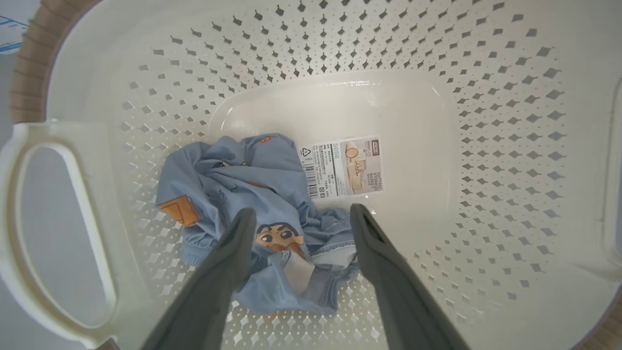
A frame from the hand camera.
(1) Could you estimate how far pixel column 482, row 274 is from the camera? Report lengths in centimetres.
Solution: That's 18.2 cm.
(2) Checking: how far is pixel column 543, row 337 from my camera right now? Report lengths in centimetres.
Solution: Maybe 12.9 cm.
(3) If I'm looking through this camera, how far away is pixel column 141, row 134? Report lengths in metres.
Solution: Roughly 0.147 m.
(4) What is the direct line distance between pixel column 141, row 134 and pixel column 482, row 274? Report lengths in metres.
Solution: About 0.263 m, straight-line.
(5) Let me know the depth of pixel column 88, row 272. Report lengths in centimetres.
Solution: Approximately 11.8 cm.
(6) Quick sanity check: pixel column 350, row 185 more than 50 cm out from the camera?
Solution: No.
